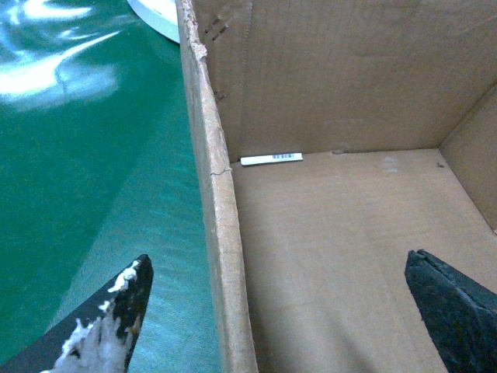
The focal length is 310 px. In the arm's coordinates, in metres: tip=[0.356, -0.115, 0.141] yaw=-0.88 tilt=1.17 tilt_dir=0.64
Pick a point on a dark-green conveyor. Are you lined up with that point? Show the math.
Dark-green conveyor: pixel (94, 195)
Spot straight below the gripper: (245, 361)
Error right in the picture ≈ -0.159 m
Error up in the picture ≈ 0.156 m
Picture right, in the arm's axes = (cos(yaw), sin(yaw)) = (cos(-0.88), sin(-0.88)) = (0.637, -0.771)
Picture up, in the arm's axes = (-sin(yaw), cos(yaw)) = (0.771, 0.637)
Move = error right · picture right + error up · picture up = -0.159 · (0.637, -0.771) + 0.156 · (0.771, 0.637) = (0.019, 0.222) m
Target = tip + move = (0.356, -0.115) + (0.019, 0.222) = (0.375, 0.107) m
Distance to move = √(0.019² + 0.222²) = 0.223 m
Lined up (within 0.02 m)? 0.223 ≥ 0.02, so no
